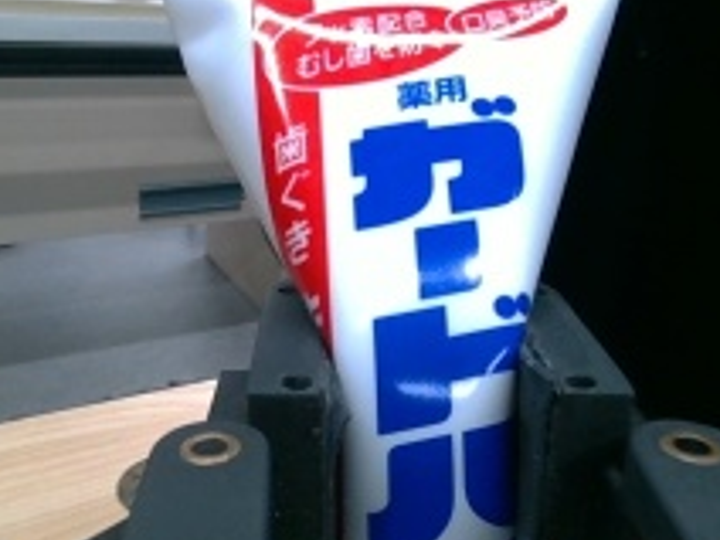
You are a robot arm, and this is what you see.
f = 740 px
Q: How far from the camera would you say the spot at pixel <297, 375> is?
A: 7.9 centimetres
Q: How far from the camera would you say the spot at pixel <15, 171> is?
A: 119.7 centimetres
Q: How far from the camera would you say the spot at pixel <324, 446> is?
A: 7.7 centimetres
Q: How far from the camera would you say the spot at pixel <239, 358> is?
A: 153.4 centimetres
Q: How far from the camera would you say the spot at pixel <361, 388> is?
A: 8.4 centimetres
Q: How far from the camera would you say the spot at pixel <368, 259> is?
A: 8.3 centimetres
